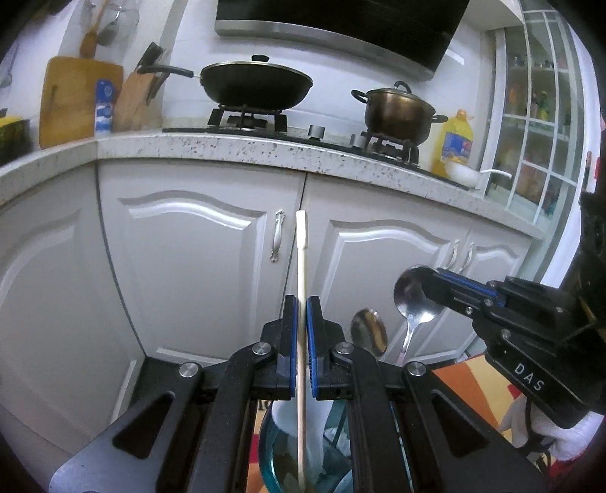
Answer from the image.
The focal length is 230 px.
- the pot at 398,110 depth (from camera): 54.2 centimetres
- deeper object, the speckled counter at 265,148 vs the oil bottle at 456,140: The oil bottle
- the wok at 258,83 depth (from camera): 45.2 centimetres
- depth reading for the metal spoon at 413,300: 14.6 centimetres
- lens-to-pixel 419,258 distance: 51.4 centimetres
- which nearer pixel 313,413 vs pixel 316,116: Pixel 313,413
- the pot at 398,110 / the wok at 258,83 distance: 39.2 centimetres
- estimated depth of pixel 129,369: 51.5 centimetres
